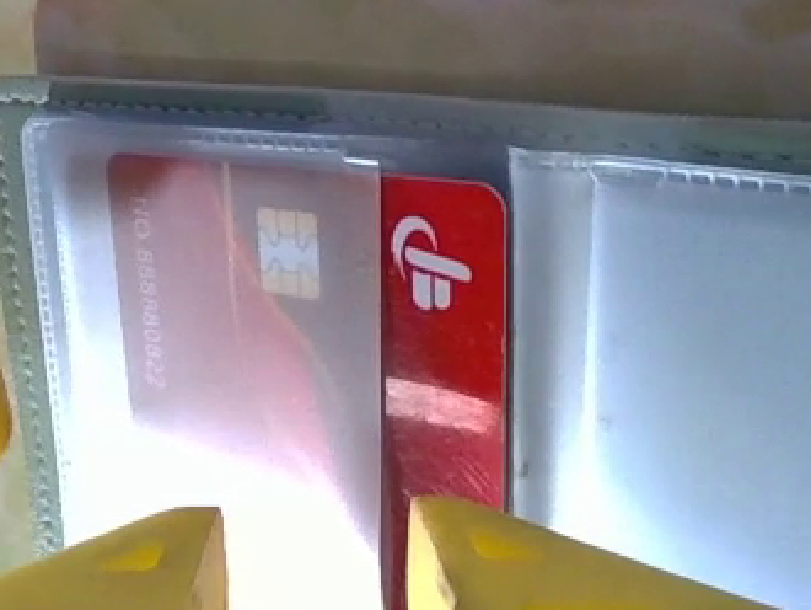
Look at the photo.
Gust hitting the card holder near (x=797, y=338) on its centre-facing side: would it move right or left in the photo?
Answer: Right.
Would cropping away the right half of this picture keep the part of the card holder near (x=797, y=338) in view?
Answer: No.
